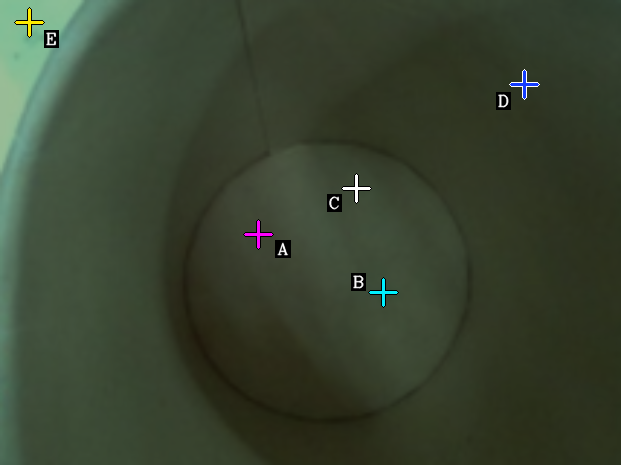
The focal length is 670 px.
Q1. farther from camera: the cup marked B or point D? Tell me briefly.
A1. I'd go with the cup marked B.

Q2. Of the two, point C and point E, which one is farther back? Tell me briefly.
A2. Point E is more distant.

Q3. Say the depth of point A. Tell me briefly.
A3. Its depth is about 121 mm.

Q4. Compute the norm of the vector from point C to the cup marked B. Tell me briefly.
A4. Roughly 19 mm in a straight line.

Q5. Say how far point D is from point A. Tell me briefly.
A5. roughly 58 mm

